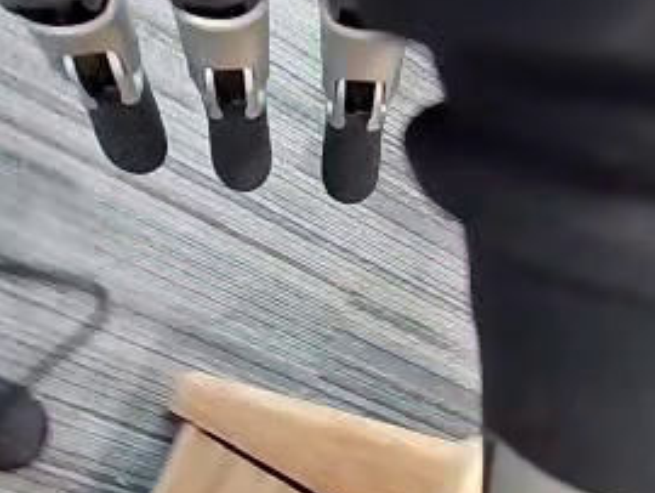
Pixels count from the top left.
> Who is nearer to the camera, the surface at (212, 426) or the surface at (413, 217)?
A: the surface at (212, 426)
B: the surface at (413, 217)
A
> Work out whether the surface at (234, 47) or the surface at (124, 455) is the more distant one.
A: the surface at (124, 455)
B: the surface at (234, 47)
A
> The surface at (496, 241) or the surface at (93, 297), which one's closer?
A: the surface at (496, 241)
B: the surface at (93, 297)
A
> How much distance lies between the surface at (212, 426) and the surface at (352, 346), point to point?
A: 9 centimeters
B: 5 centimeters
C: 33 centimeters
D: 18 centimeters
D
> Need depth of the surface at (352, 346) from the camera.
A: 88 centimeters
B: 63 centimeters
B
